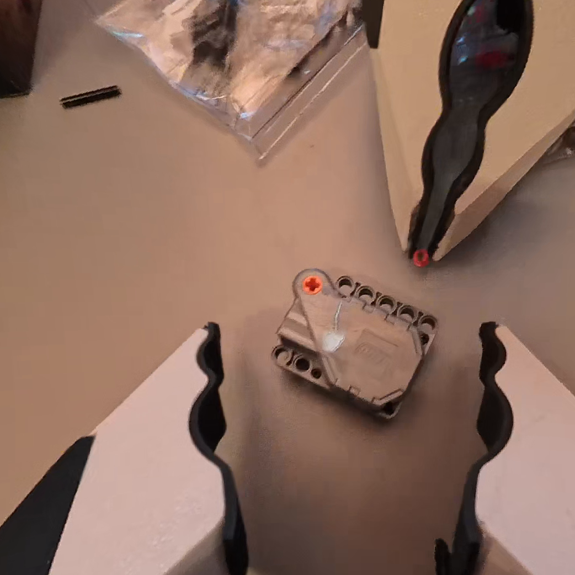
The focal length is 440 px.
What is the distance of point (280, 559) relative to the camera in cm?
13.9

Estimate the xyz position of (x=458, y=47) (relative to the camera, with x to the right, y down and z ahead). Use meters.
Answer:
(0.076, -0.100, 0.206)

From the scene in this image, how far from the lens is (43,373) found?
0.177 m

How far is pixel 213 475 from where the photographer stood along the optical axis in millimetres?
77

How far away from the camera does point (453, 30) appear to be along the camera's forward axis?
0.129 metres

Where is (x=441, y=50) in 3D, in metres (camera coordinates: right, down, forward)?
(0.044, -0.063, 0.132)

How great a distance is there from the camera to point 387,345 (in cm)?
13.8

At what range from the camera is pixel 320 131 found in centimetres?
20.2

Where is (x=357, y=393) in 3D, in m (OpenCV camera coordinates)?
(0.023, 0.035, 0.134)

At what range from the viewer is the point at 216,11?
0.726 feet

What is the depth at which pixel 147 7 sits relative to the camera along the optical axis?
224 mm

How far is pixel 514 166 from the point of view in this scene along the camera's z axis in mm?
136
